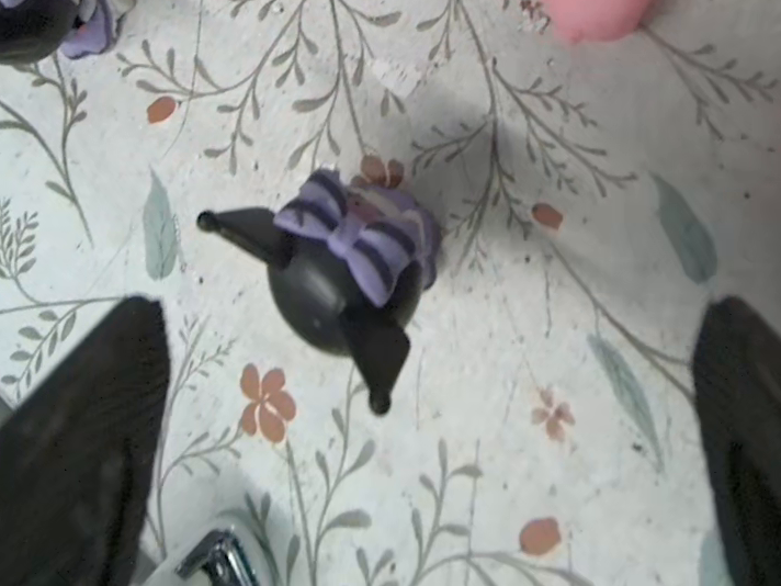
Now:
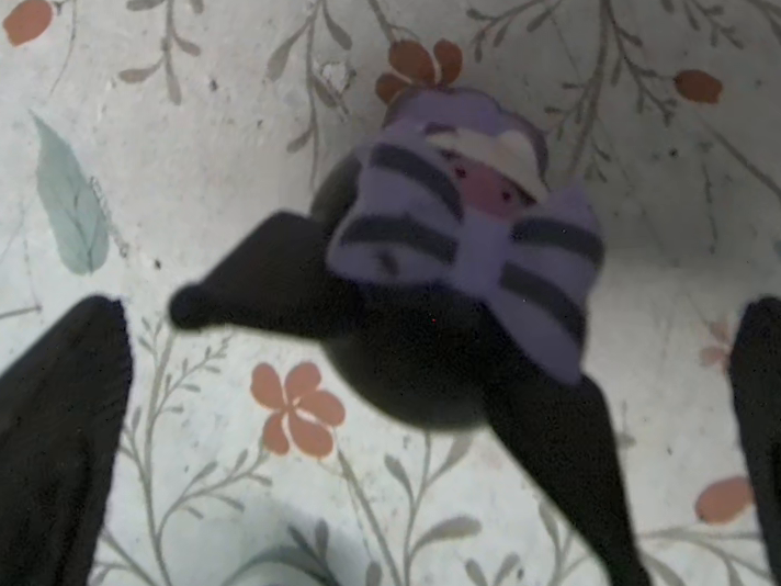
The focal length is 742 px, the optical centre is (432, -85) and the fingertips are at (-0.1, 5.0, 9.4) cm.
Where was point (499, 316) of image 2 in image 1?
[350, 265]
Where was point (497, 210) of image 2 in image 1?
[365, 219]
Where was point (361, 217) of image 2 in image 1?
[293, 201]
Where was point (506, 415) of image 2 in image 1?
[357, 341]
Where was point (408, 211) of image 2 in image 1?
[317, 201]
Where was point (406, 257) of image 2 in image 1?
[310, 220]
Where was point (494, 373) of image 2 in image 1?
[344, 300]
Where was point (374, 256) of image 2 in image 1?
[294, 216]
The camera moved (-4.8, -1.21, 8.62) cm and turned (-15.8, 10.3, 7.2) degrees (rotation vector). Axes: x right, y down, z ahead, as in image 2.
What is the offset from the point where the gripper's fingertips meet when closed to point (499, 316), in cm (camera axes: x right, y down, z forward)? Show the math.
In image 1: (350, 265)
Lens distortion: small
With the camera's turn undone = (350, 265) rotated by (15.8, -10.3, -7.2) degrees = (254, 60)
Parallax in y = 60 − 316 = -256 px
Pixels from centre = 60 − (-85) = 145 px
Depth = (focal length × move down − pixels from centre × move ahead) ÷ parallax = (742 × (-1.21) − 145 × 8.62) ÷ (-256) = (-897.82 − 1249.9) ÷ (-256) = -2147.72 ÷ (-256) = 8.4 cm
Right of the camera ≈ 0.8 cm
Down from the camera ≈ 4.3 cm
From the fingertips = (right, down, depth) − fingertips = (0.8, 4.3, 8.4) − (-0.1, 5.0, 9.4) = (0.9, -0.7, -1.0) cm
Is that point where the fingertips would close? maybe
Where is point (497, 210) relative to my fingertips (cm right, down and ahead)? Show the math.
In image 1: (365, 219)
Lens distortion: small
With the camera's turn undone = (365, 219) rotated by (15.8, -10.3, -7.2) degrees = (261, 18)
Parallax in x = 261 − 497 = -236 px
Pixels from centre = 261 − 432 = -171 px
Depth = (focal length × move right − pixels from centre × move ahead) ÷ parallax = (742 × (-4.8) − (-171) × 8.62) ÷ (-236) = (-3561.6 − (-1474.02)) ÷ (-236) = -2087.58 ÷ (-236) = 8.8 cm
Right of the camera ≈ 0.8 cm
Down from the camera ≈ 3.3 cm
From the fingertips = (right, down, depth) − fingertips = (0.8, 3.3, 8.8) − (-0.1, 5.0, 9.4) = (0.9, -1.7, -0.6) cm
Is that point where the fingertips would close? no
